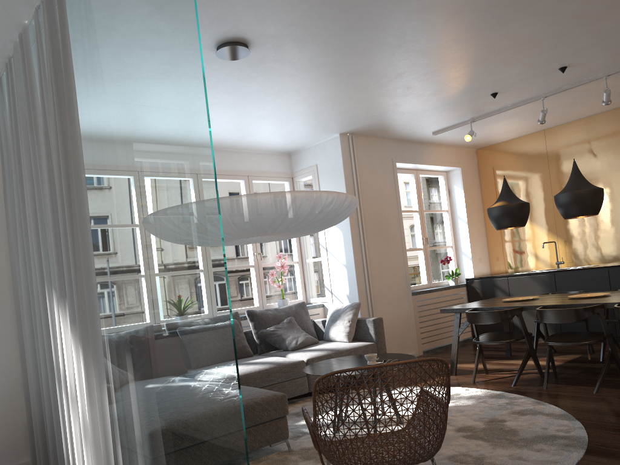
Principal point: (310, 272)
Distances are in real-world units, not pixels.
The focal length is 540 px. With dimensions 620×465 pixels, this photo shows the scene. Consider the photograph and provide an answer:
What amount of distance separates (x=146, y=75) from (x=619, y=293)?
4546 mm

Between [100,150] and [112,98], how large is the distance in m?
0.29

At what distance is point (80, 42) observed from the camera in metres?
2.71

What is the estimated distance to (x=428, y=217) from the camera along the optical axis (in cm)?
5298

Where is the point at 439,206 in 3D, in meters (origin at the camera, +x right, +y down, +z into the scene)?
(12.98, -6.63, 53.78)

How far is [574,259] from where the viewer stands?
7.11 m

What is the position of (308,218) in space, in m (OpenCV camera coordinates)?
(-0.01, -0.33, 3.27)

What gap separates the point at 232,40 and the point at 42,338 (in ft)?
7.51

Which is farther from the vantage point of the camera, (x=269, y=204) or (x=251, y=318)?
(x=251, y=318)

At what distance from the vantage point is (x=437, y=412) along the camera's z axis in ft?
8.29

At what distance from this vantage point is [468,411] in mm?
4019

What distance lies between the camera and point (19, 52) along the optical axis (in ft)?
10.7

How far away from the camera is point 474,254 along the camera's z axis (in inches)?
309

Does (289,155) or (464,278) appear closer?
(289,155)

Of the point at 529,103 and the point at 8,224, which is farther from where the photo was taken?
the point at 529,103

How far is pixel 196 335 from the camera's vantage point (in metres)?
2.02

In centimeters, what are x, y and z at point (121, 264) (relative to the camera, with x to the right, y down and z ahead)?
(-89, -4, 254)

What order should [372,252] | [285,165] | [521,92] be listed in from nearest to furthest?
[521,92] → [372,252] → [285,165]

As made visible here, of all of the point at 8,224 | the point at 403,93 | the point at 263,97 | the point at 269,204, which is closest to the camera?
the point at 269,204

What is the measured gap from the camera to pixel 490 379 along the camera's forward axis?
16.6 feet

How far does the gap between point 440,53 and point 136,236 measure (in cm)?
303

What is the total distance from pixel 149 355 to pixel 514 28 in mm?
3455

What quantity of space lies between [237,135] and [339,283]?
2.08 m
